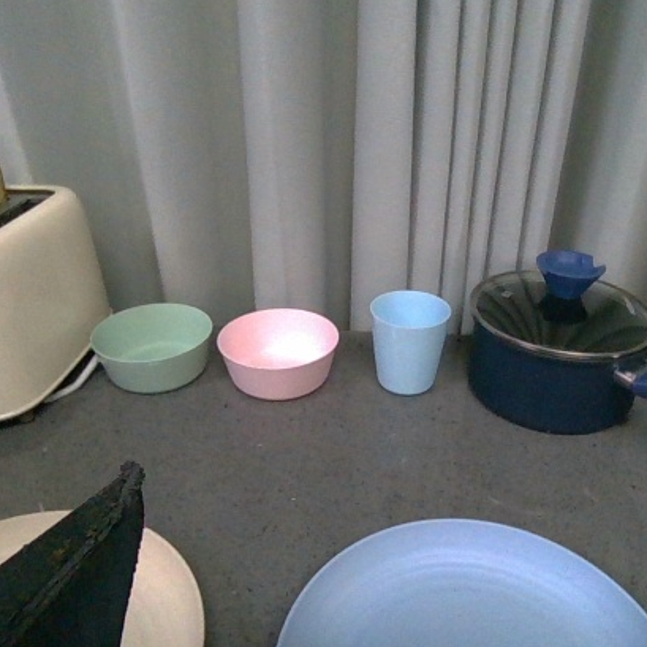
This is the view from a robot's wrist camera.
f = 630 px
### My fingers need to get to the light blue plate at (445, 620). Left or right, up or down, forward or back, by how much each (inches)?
2.0 in to the right / 10.5 in down / 6.9 in forward

